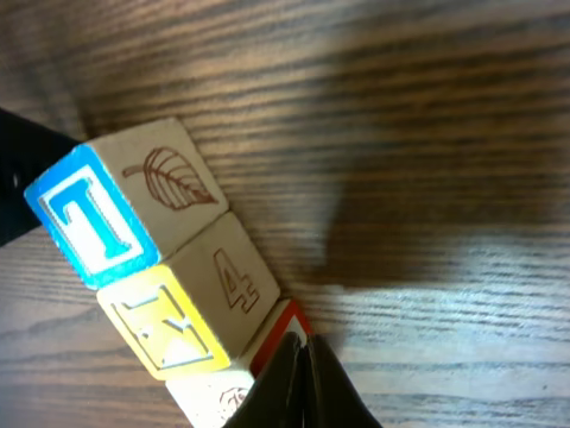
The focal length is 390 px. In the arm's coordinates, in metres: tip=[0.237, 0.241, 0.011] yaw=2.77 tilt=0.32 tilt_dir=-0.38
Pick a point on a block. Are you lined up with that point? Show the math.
Block: at (127, 197)
Going straight down, the gripper lands at: (325, 302)
Error right in the image ~ -0.038 m
Error up in the image ~ 0.039 m
Image right, in the arm's axes = (cos(yaw), sin(yaw)) = (cos(2.77), sin(2.77)) = (-0.932, 0.363)
Image up, in the arm's axes = (-sin(yaw), cos(yaw)) = (-0.363, -0.932)
Move = error right * image right + error up * image up = -0.038 * (-0.932, 0.363) + 0.039 * (-0.363, -0.932) = (0.021, -0.050) m
New position = tip + move = (0.237, 0.241) + (0.021, -0.050) = (0.258, 0.191) m
Distance to move = sqrt(0.021**2 + (-0.050)**2) = 0.054 m
Lined up (within 0.02 m)? 0.054 >= 0.02, so no
